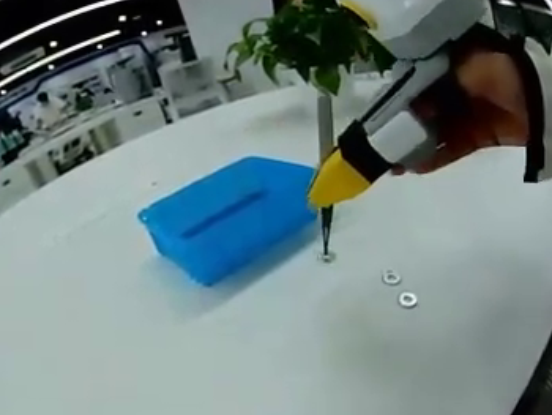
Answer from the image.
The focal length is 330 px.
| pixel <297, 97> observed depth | 105.4 cm |
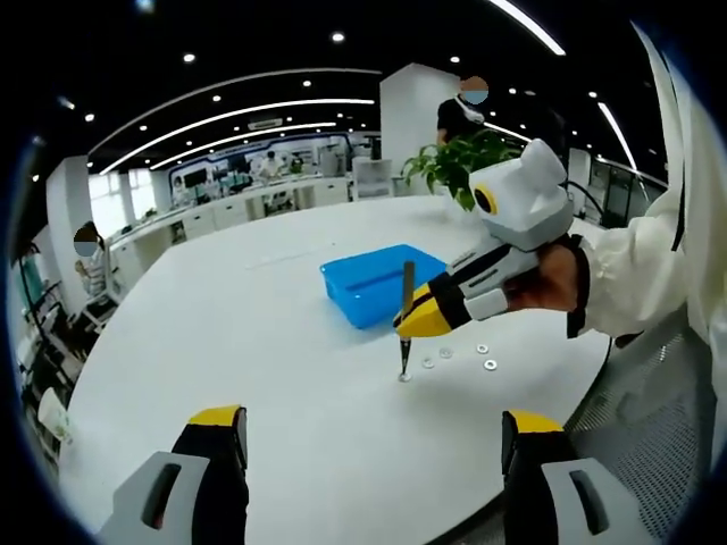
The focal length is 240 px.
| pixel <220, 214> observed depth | 202.1 cm |
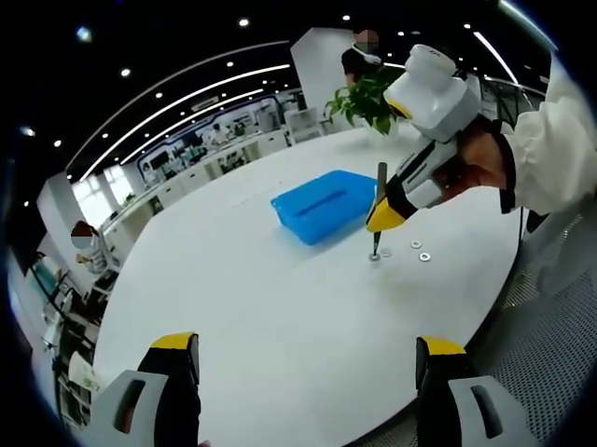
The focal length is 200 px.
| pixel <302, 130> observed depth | 247.2 cm |
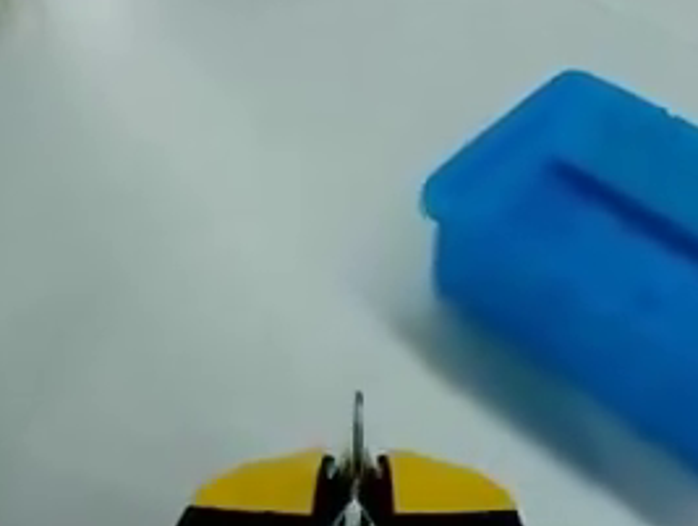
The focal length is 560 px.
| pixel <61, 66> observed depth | 35.8 cm |
